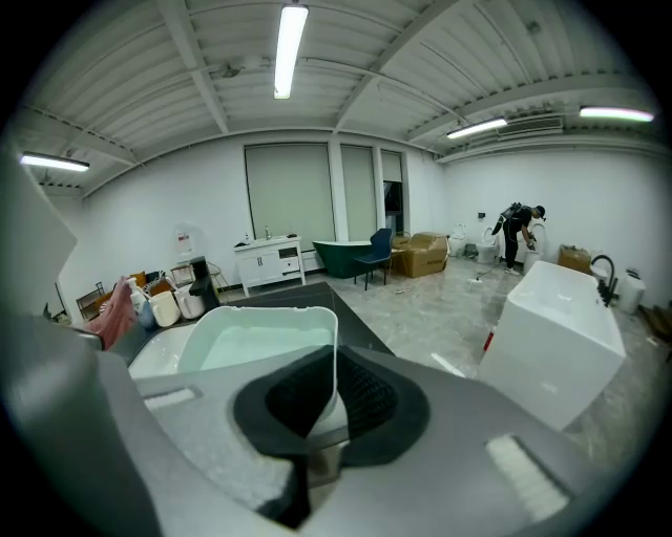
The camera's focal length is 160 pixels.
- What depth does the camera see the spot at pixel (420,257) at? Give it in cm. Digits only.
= 234
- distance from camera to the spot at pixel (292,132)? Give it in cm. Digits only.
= 235
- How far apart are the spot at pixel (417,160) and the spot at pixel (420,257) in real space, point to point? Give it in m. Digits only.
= 2.82
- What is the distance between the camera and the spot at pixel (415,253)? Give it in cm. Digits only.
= 229
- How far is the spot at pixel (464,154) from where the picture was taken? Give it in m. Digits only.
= 2.71
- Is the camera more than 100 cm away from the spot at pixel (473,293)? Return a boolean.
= true
